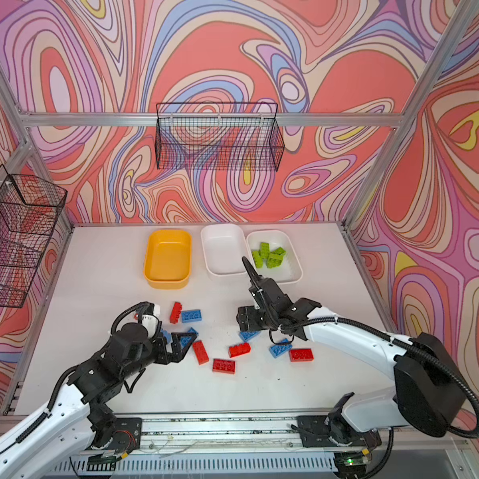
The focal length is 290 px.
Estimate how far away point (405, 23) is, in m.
0.77
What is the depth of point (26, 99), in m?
0.89
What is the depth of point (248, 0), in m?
0.75
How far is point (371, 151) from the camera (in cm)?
104.6
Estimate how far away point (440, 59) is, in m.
0.79
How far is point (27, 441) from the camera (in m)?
0.46
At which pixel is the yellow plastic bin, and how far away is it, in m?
(168, 264), 1.095 m
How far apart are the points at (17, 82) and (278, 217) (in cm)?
103.0
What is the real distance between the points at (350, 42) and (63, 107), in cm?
85.5
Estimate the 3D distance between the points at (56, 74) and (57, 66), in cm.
2.0
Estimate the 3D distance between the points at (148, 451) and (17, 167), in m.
0.86
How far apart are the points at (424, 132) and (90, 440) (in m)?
1.21
